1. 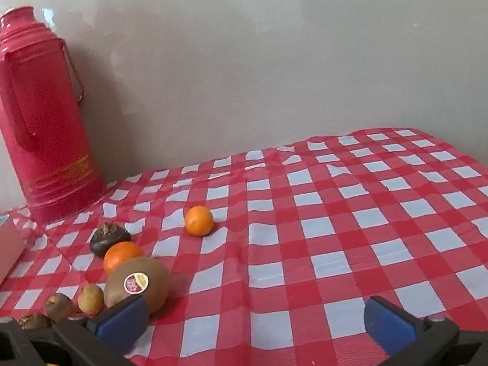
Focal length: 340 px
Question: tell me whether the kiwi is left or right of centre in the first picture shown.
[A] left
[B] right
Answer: [A] left

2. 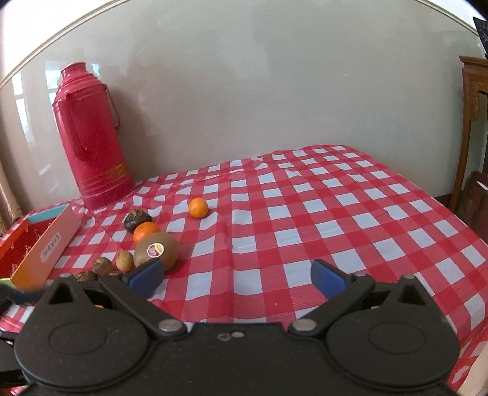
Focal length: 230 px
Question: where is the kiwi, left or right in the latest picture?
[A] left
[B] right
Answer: [A] left

